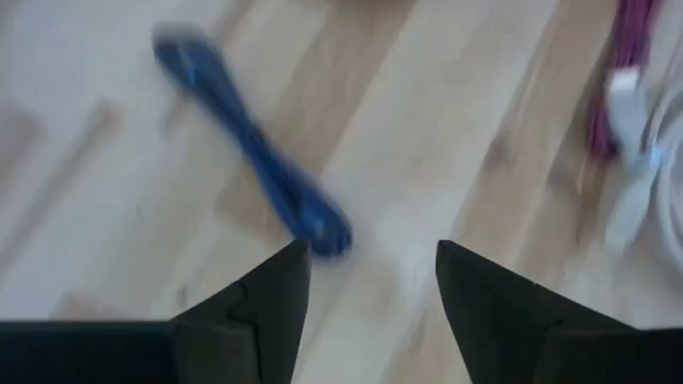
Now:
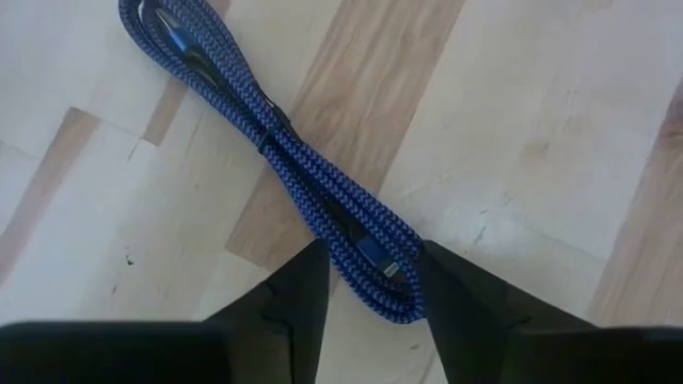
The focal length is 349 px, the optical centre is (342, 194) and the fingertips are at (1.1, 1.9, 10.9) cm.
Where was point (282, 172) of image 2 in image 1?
[257, 162]
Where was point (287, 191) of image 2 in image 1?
[259, 176]
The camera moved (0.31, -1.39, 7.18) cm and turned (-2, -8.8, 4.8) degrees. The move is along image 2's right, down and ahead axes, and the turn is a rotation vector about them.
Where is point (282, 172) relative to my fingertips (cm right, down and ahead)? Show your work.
In image 1: (257, 162)
Lens distortion: small
Without the rotation = (257, 162) rotated by (2, 8.8, -4.8) degrees = (309, 156)
Disparity in x = 309 − 282 = 27 px
Pixels from centre = 309 − 342 = -33 px
Depth = (focal length × move right − pixels from centre × move ahead) ÷ disparity = (349 × 0.31 − (-33) × 7.18) ÷ 27 = (108.19 − (-236.94)) ÷ 27 = 345.13 ÷ 27 = 12.8 cm
Right of the camera = (x − centre x) × depth ÷ focal length = (282 − 342) × 12.8 ÷ 349 = -2.2 cm
Down from the camera = (y − centre y) × depth ÷ focal length = (172 − 194) × 12.8 ÷ 349 = -0.8 cm
Offset = (right, down, depth) − fingertips = (-2.2, -0.8, 12.8) − (1.1, 1.9, 10.9) = (-3.3, -2.7, 1.9) cm
Between the fingers? no
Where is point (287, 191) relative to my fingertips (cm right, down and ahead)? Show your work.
In image 1: (259, 176)
Lens distortion: small
Without the rotation = (259, 176) rotated by (2, 8.8, -4.8) degrees = (312, 169)
Disparity in x = 312 − 287 = 25 px
Pixels from centre = 312 − 342 = -30 px
Depth = (focal length × move right − pixels from centre × move ahead) ÷ disparity = (349 × 0.31 − (-30) × 7.18) ÷ 25 = (108.19 − (-215.4)) ÷ 25 = 323.59 ÷ 25 = 12.9 cm
Right of the camera = (x − centre x) × depth ÷ focal length = (287 − 342) × 12.9 ÷ 349 = -2.0 cm
Down from the camera = (y − centre y) × depth ÷ focal length = (191 − 194) × 12.9 ÷ 349 = -0.1 cm
Offset = (right, down, depth) − fingertips = (-2.0, -0.1, 12.9) − (1.1, 1.9, 10.9) = (-3.1, -2.0, 2.0) cm
Between the fingers? no
